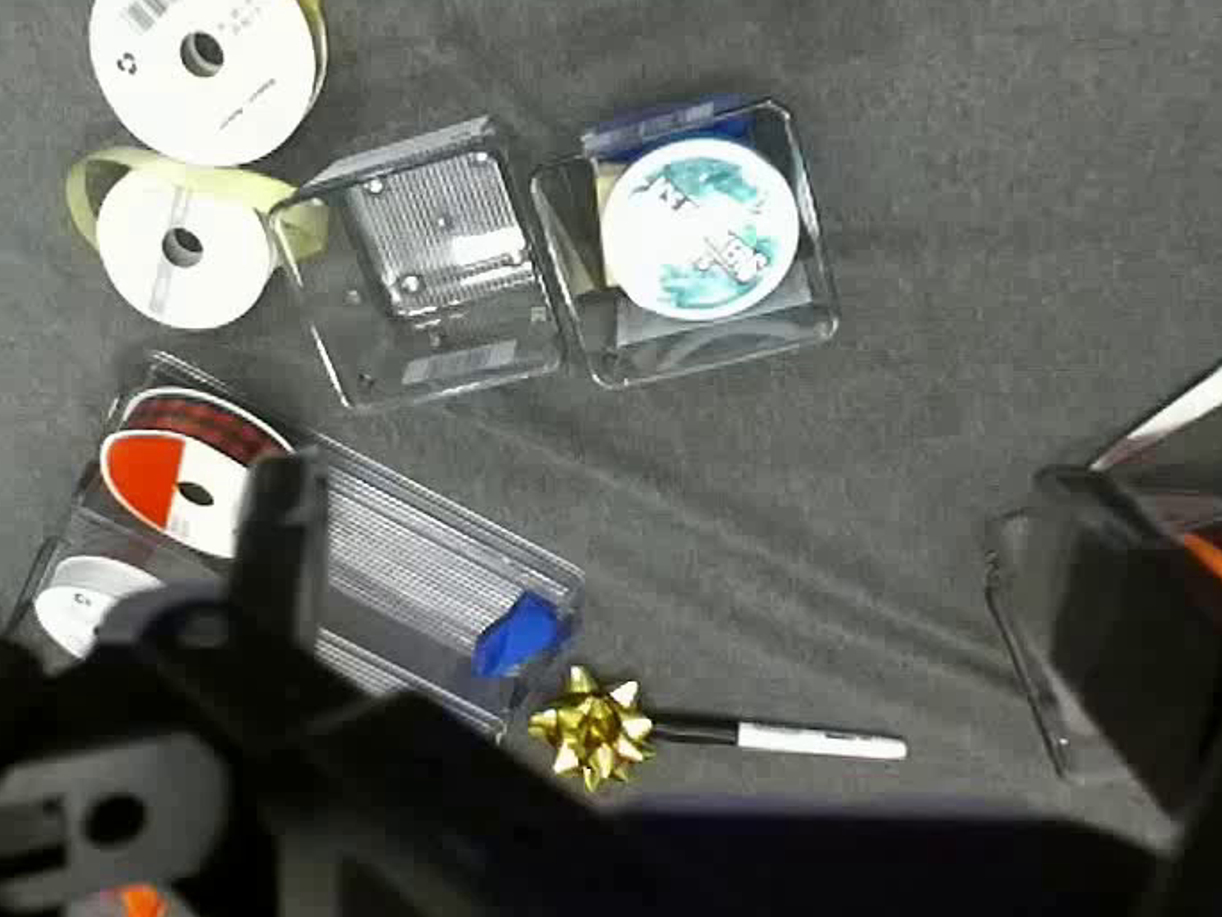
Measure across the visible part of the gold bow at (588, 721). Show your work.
True span ~ 5.6 cm
Endpoints: (560, 698), (639, 762)
Apparent span = sqrt((639 - 560)**2 + (762 - 698)**2) = 102 px
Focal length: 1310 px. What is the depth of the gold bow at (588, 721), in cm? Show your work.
Depth = focal length * true span / apparent span = 1310 * 5.6 / 102 = 71.9 cm
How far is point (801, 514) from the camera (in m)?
0.647
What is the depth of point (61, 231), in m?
0.644
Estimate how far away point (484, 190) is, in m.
0.586
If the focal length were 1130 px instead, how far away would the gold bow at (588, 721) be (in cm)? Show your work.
Depth = focal length * true span / apparent span = 1130 * 5.6 / 102 = 62.0 cm
